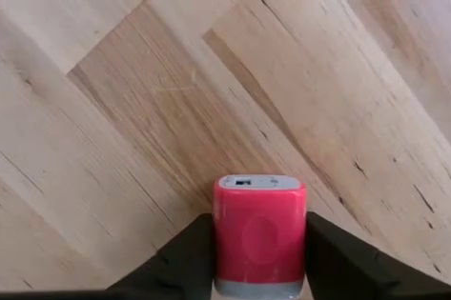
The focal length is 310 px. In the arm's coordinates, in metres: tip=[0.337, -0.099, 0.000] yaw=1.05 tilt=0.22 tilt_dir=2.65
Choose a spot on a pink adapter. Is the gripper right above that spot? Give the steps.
Pink adapter: at (259, 200)
Spot straight below the gripper: (264, 225)
Offset right in the picture ≈ -0.004 m
Offset up in the picture ≈ 0.014 m
Picture right, in the arm's axes = (cos(yaw), sin(yaw)) = (cos(1.05), sin(1.05)) = (0.498, 0.867)
Picture up, in the arm's axes = (-sin(yaw), cos(yaw)) = (-0.867, 0.498)
Move = offset right * picture right + offset up * picture up = -0.004 * (0.498, 0.867) + 0.014 * (-0.867, 0.498) = (-0.014, 0.004) m
Goal = tip + move = (0.337, -0.099) + (-0.014, 0.004) = (0.323, -0.095) m
Distance to move = sqrt((-0.014)^2 + 0.004^2) = 0.015 m
Lined up (within 0.02 m)? 0.015 < 0.02, so yes
